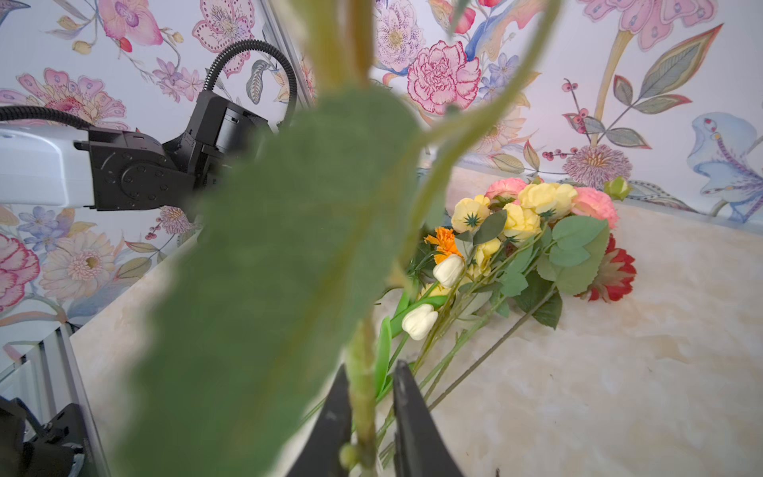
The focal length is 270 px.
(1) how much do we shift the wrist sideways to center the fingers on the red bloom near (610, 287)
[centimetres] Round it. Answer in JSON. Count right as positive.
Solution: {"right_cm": 30}
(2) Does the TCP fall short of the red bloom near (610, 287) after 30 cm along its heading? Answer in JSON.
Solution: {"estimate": false}
